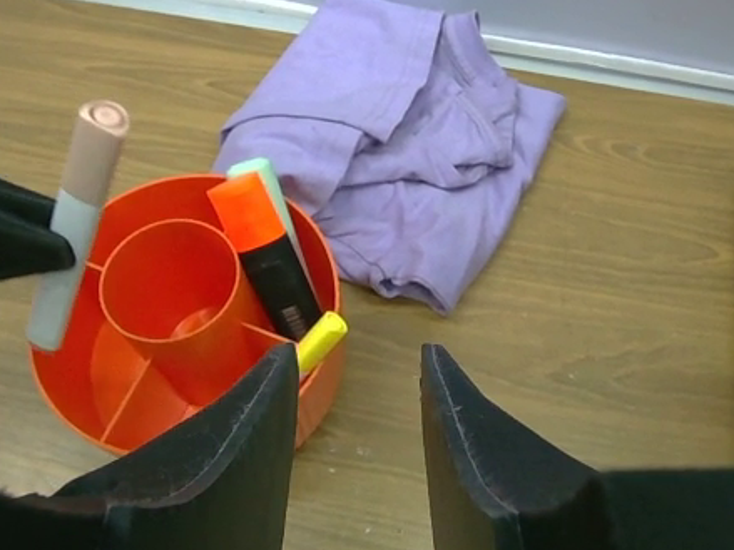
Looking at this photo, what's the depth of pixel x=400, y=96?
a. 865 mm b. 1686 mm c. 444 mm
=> c
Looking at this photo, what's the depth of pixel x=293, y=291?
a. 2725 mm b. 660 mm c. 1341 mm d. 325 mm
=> d
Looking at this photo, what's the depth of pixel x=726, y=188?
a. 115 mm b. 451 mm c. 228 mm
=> b
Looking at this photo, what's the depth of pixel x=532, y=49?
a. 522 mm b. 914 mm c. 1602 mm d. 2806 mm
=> a
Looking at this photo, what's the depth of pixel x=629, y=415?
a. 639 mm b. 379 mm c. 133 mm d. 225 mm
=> b
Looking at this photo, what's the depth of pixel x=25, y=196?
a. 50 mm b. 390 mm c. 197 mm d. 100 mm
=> c
